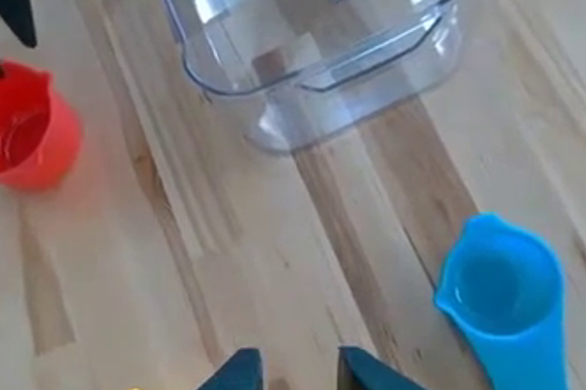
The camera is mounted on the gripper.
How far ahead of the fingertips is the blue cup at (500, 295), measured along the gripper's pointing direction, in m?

Still 0.197 m.

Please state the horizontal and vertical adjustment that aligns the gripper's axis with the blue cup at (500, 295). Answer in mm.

In the gripper's own frame, pointing the fingers straight at the blue cup at (500, 295) calls for a shift of 127 mm to the right and 67 mm down.

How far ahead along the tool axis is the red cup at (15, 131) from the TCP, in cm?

Something like 33.9 cm.

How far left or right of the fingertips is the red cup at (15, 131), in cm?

18.8 cm to the left to line up with the red cup at (15, 131).

